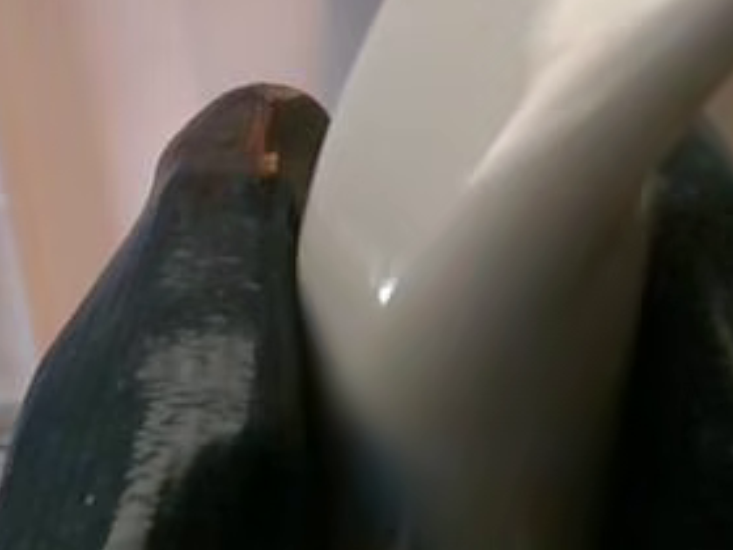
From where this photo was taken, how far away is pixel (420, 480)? Maybe 6.3 centimetres.
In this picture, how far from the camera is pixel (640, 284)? Roughly 6.3 centimetres.
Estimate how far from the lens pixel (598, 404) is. It's about 6.3 centimetres away.
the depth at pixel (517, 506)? Roughly 6.4 centimetres from the viewpoint.
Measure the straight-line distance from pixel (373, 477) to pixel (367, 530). Around 0.4 centimetres, point to point.
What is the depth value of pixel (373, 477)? Approximately 6.3 centimetres.
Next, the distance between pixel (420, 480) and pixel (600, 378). Around 1.2 centimetres, point to point.
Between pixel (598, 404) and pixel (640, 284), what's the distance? ~0.7 centimetres
